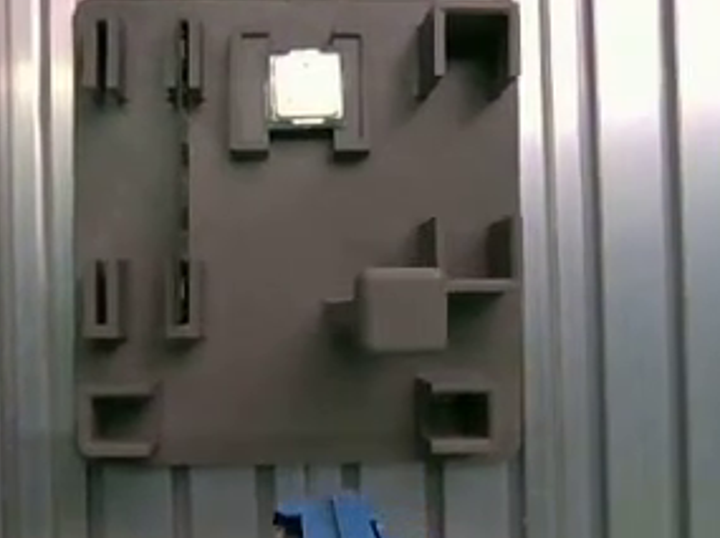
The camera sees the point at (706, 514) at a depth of 19.0 inches.
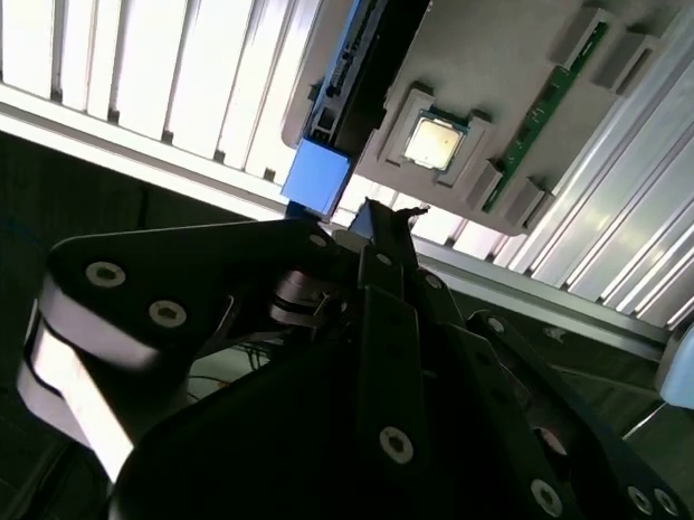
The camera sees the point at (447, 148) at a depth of 12.1 inches.
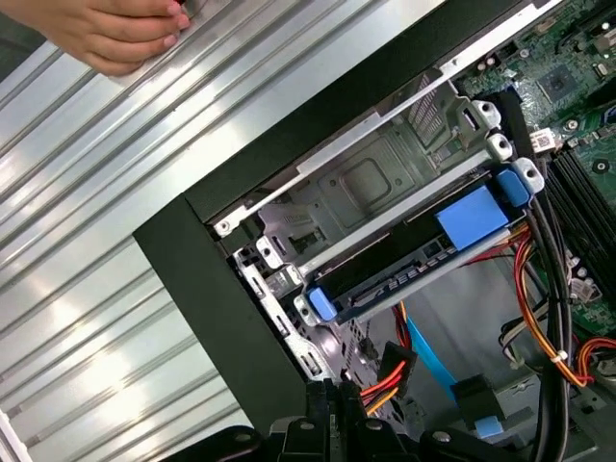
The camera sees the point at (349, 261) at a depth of 7.6 inches.
